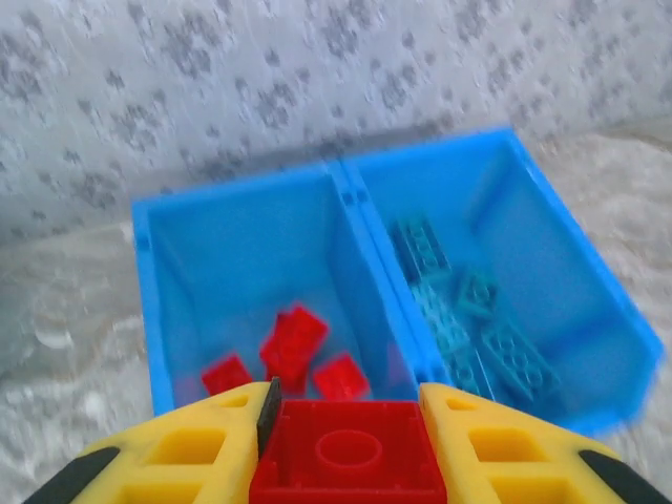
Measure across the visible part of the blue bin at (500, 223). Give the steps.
Physical size ≈ 24.9 cm
Edge pixels: (397, 150), (596, 433)
Size in pixels = √((596 − 397)² + (433 − 150)²) = 346 px
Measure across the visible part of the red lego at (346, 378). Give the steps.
Physical size ≈ 3.3 cm
Edge pixels: (322, 394), (360, 370)
Size in pixels = √((360 − 322)² + (394 − 370)²) = 45 px
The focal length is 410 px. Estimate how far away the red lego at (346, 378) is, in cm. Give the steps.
Distance = focal length × physical size ÷ size in pixels = 410 × 3.3 ÷ 45 = 30.1 cm
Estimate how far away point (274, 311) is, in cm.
36.5
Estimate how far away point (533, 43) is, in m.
0.389
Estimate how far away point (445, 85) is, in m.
0.400
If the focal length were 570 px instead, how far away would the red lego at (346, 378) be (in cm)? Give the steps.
Distance = focal length × physical size ÷ size in pixels = 570 × 3.3 ÷ 45 = 41.8 cm
